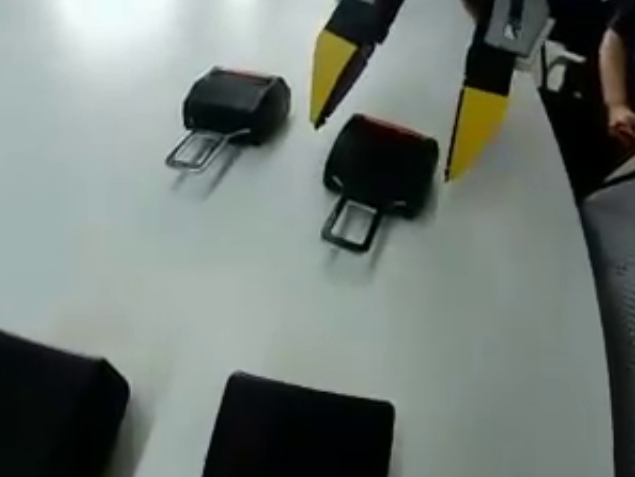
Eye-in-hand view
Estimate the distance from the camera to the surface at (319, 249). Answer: 188 millimetres
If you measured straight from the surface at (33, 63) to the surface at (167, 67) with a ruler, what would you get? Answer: 124 millimetres
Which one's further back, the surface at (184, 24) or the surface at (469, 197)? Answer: the surface at (184, 24)
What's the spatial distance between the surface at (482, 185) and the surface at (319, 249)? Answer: 105 millimetres
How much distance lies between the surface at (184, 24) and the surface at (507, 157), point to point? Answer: 269 millimetres
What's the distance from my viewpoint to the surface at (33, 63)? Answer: 290 millimetres
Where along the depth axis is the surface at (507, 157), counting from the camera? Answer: 256 millimetres
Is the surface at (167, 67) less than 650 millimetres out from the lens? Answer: yes
